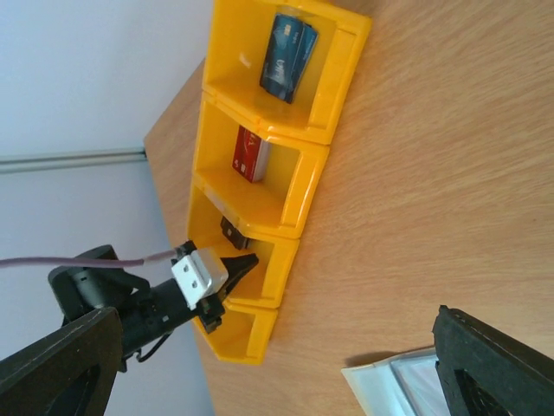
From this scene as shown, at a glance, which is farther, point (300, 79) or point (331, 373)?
point (331, 373)

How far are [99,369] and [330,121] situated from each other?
29.5 cm

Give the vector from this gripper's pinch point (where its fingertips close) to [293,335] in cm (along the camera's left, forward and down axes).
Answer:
(-2.7, 39.9, 15.6)

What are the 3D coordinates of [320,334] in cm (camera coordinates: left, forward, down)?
(-6.1, 45.0, 17.0)

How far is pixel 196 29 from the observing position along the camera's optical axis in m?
0.479

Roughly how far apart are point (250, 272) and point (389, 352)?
218mm

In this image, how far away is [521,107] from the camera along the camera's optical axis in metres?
0.243

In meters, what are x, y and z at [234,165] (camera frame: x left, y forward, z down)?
(0.059, 0.501, -0.058)

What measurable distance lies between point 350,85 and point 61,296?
36.7 centimetres

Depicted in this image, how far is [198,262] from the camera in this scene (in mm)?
354

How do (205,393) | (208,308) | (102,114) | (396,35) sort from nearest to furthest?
1. (396,35)
2. (208,308)
3. (102,114)
4. (205,393)

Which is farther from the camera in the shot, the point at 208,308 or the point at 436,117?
the point at 208,308

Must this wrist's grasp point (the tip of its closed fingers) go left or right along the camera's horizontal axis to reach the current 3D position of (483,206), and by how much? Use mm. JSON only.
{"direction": "right", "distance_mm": 168}

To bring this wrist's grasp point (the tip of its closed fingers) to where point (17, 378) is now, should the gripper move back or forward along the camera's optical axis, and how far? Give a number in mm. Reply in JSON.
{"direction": "back", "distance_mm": 36}

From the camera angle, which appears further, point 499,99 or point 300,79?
point 300,79

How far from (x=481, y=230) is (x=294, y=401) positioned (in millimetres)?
397

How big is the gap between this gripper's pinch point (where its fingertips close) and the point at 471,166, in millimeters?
249

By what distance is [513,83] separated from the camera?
24.3 centimetres

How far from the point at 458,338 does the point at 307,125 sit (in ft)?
0.935

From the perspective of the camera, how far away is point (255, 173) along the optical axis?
0.471m

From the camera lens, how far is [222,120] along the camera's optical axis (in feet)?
1.496

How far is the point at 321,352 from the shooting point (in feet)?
1.493

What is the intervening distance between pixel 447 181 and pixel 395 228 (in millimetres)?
70

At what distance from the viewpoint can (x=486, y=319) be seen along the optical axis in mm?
286

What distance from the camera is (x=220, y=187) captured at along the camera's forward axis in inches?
17.70

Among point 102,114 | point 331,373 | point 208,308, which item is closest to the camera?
point 208,308

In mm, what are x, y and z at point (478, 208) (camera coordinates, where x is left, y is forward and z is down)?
(-167, 276, 2)
